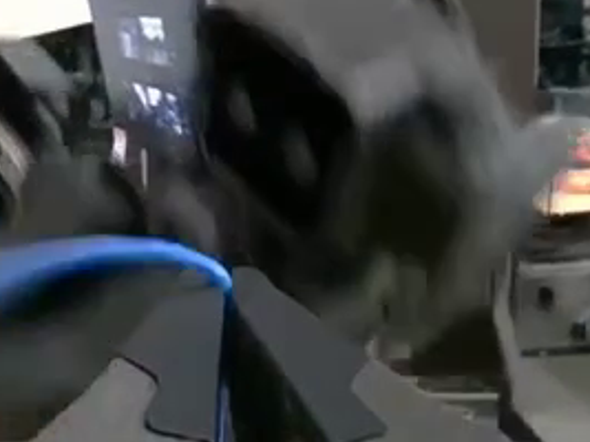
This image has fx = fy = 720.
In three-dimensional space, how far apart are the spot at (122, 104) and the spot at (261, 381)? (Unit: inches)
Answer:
Just about 47.5 inches.
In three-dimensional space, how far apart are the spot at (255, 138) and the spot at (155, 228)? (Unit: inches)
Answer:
Just about 1.2 inches.
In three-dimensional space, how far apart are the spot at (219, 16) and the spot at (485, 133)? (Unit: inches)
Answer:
Just about 2.3 inches.
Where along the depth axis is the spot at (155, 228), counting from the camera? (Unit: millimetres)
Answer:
Around 159 millimetres.
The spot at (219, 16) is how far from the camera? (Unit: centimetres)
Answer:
It's about 14.8 centimetres away.
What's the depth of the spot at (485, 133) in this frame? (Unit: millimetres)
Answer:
Roughly 151 millimetres from the viewpoint.
